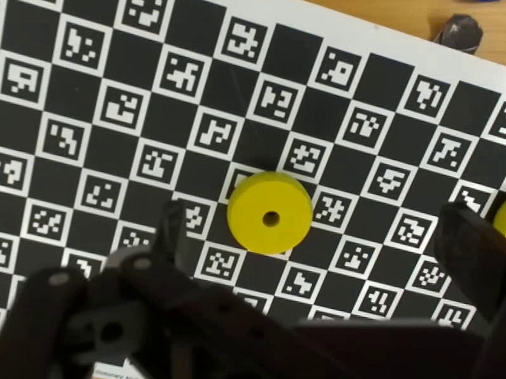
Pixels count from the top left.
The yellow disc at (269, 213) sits 20.9 centimetres from the camera.
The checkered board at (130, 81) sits 18.9 centimetres from the camera.
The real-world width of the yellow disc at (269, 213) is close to 3.7 centimetres.
